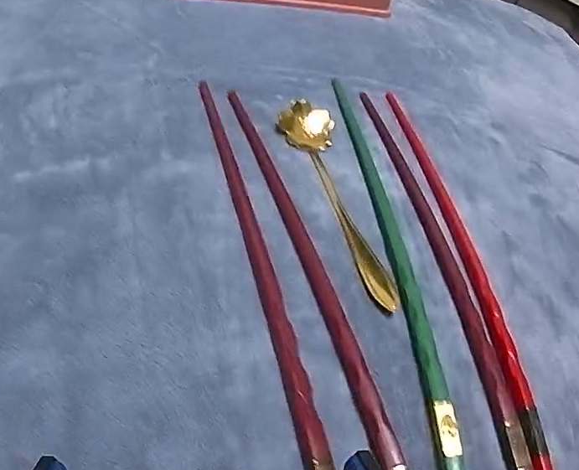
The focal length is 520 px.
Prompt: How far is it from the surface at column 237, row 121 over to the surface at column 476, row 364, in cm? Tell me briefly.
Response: About 15.7 cm.

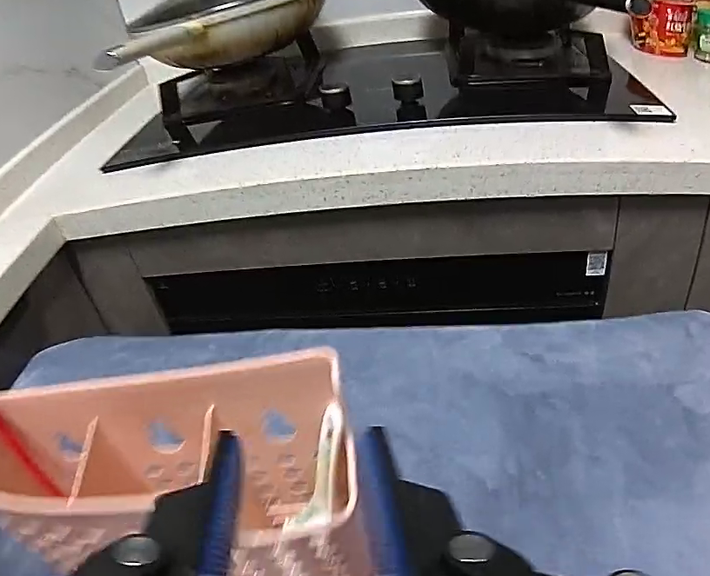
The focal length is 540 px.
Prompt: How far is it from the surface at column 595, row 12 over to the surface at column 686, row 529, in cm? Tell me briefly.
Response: About 96.5 cm.

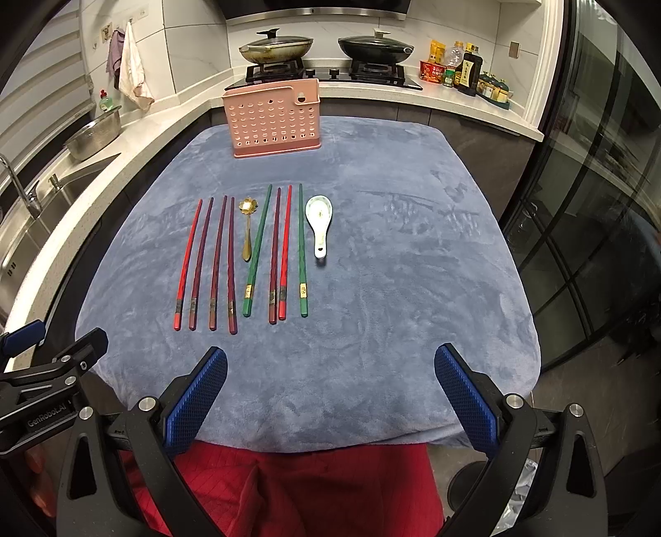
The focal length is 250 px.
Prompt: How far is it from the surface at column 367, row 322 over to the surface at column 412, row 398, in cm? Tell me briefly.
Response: About 9.3 cm.

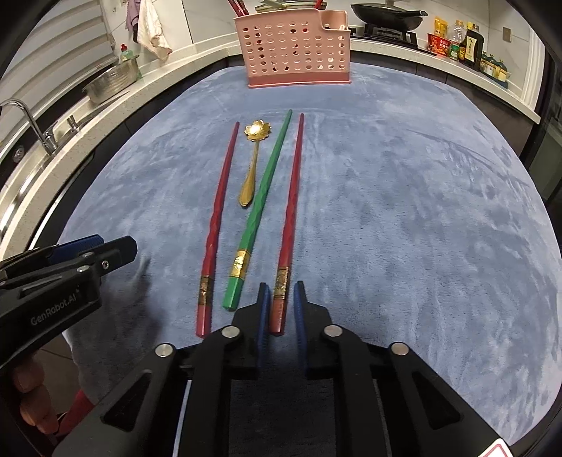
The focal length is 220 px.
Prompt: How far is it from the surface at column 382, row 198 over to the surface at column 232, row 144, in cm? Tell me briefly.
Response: About 16.1 cm.

